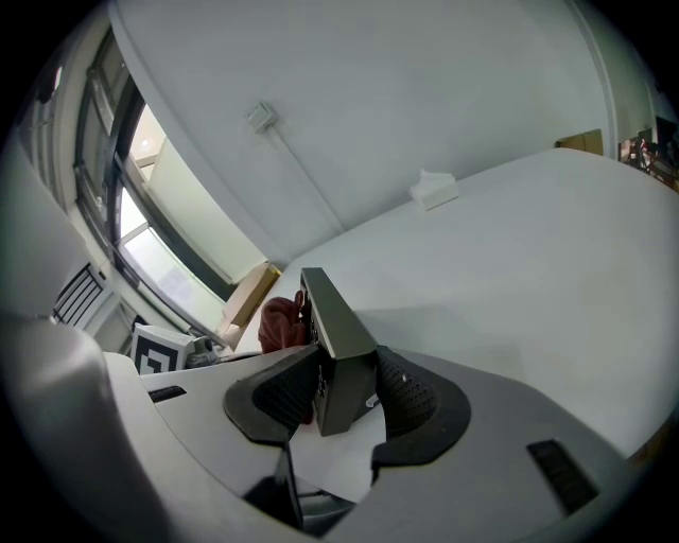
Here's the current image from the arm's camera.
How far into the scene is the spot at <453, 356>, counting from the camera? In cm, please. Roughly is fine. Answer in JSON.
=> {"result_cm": 13}
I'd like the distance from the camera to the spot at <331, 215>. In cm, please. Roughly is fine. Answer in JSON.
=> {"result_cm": 58}
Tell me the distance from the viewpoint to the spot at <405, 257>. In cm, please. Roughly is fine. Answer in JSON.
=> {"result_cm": 29}
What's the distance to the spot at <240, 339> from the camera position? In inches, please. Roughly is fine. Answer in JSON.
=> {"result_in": 18}
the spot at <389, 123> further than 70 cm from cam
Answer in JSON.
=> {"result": false}
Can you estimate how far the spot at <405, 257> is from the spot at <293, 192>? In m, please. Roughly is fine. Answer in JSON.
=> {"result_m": 0.46}
